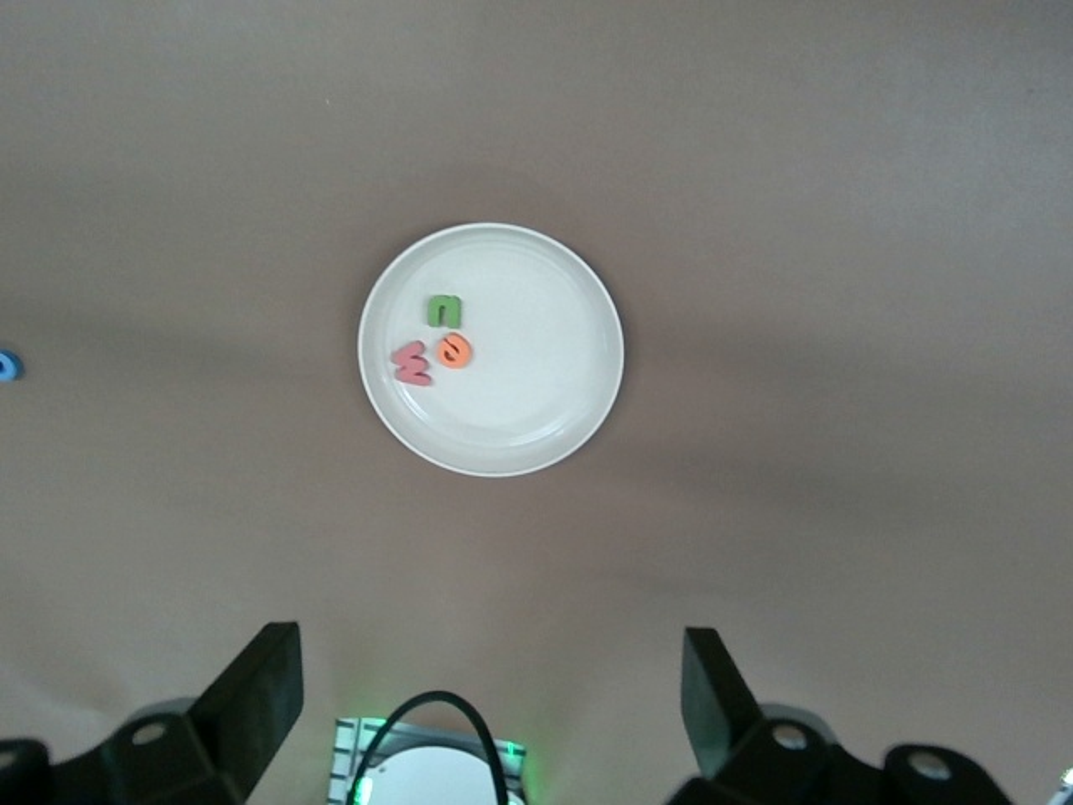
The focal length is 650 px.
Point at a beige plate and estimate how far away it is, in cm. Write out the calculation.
Pixel: (493, 351)
Edge pixels: (357, 350), (624, 350)
Span in pixels = 624 - 357 = 267 px
Real span ≈ 19.9 cm
Distance = focal length · real span / span in pixels = 650 · 19.9 / 267 = 48.4 cm
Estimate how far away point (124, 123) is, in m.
0.448
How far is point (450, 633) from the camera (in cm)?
61.5
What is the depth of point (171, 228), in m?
0.475
